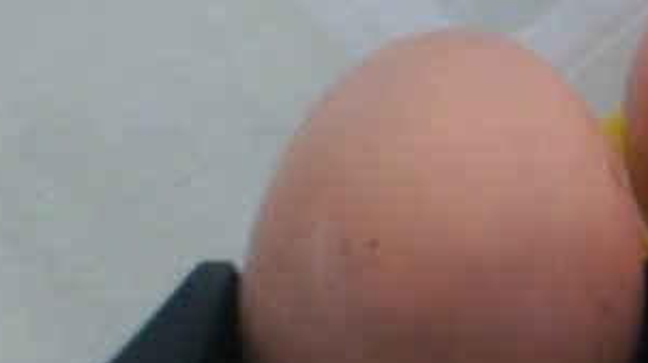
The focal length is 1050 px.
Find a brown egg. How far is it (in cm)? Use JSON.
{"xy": [440, 310], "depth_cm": 8.9}
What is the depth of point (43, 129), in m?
0.224
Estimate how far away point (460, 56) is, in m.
0.104
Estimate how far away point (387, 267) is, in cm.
9.1
